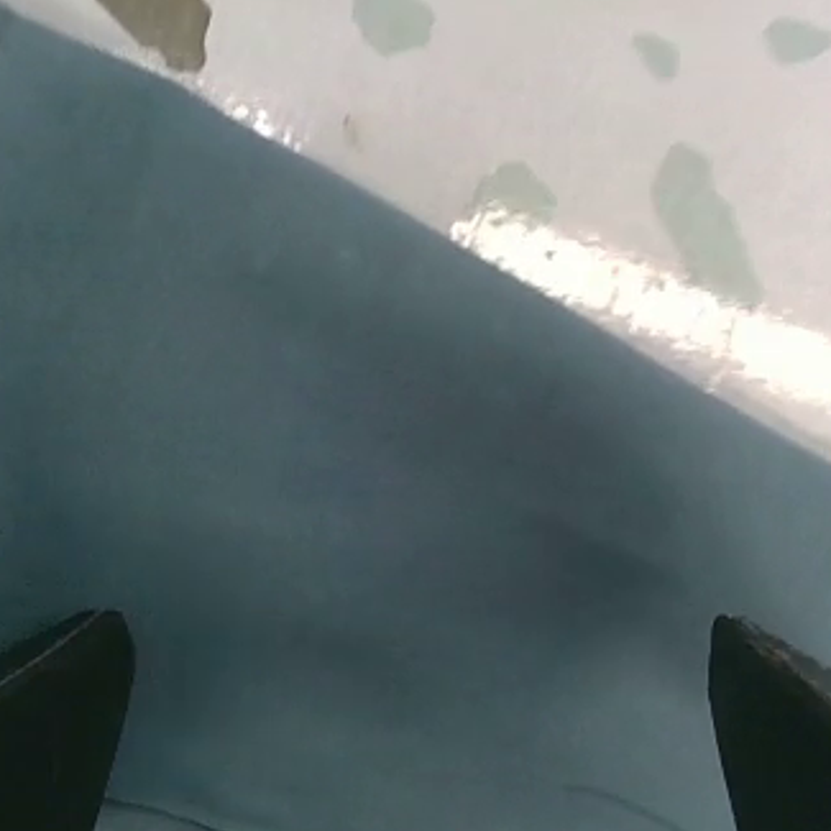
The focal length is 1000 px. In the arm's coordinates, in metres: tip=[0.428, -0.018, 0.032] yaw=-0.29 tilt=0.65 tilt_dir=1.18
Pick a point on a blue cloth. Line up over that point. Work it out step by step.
Blue cloth: at (83, 349)
Where the gripper would land: (411, 593)
Offset right in the image ≈ -0.051 m
Offset up in the image ≈ 0.041 m
Image right, in the arm's axes = (cos(yaw), sin(yaw)) = (cos(-0.29), sin(-0.29)) = (0.958, -0.286)
Image up, in the arm's axes = (-sin(yaw), cos(yaw)) = (0.286, 0.958)
Move = offset right × image right + offset up × image up = -0.051 × (0.958, -0.286) + 0.041 × (0.286, 0.958) = (-0.037, 0.054) m
New position = tip + move = (0.428, -0.018) + (-0.037, 0.054) = (0.391, 0.036) m
Length of the move = √((-0.037)² + 0.054²) = 0.065 m
Already lined up (within 0.02 m)? 0.065 ≥ 0.02, so no
